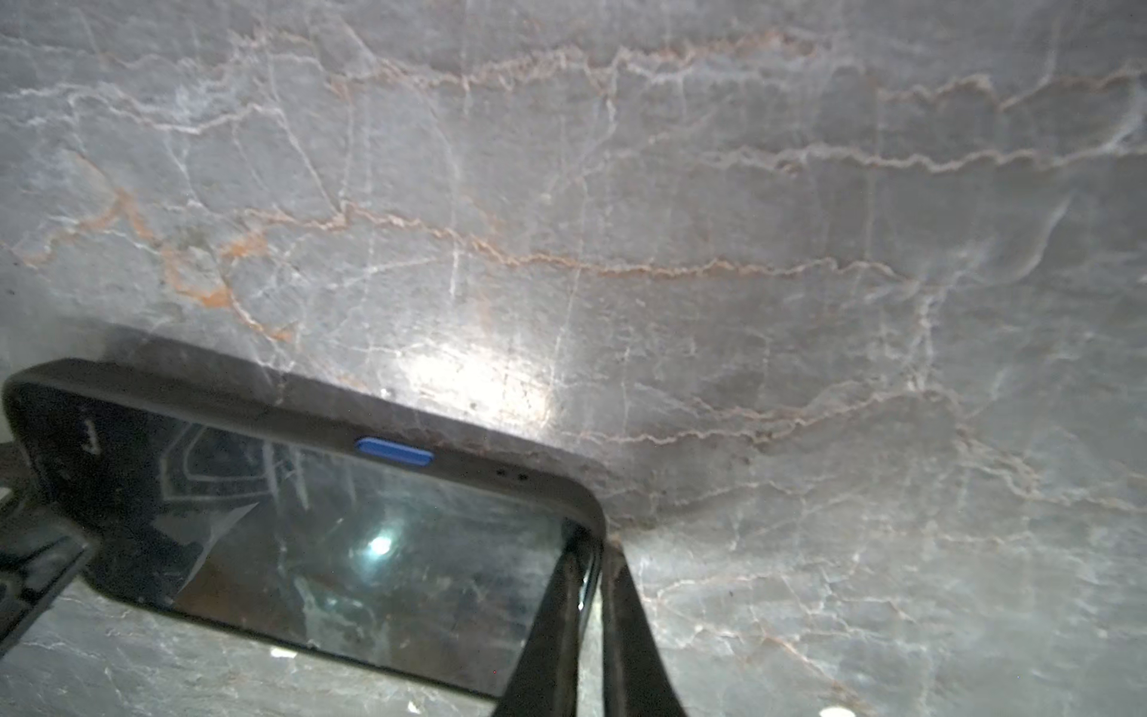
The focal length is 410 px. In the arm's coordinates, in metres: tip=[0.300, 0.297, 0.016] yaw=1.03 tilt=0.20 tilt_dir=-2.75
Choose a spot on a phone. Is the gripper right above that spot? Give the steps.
Phone: at (373, 558)
Going straight down, the gripper lands at: (585, 566)
Error right in the picture ≈ -0.054 m
Error up in the picture ≈ -0.002 m
Picture right, in the arm's axes = (cos(yaw), sin(yaw)) = (cos(1.03), sin(1.03)) = (0.515, 0.857)
Picture up, in the arm's axes = (-sin(yaw), cos(yaw)) = (-0.857, 0.515)
Move = error right · picture right + error up · picture up = -0.054 · (0.515, 0.857) + (-0.002) · (-0.857, 0.515) = (-0.026, -0.047) m
Target = tip + move = (0.300, 0.297) + (-0.026, -0.047) = (0.274, 0.250) m
Length of the move = √((-0.026)² + (-0.047)²) = 0.054 m
Lined up (within 0.02 m)? 0.054 ≥ 0.02, so no
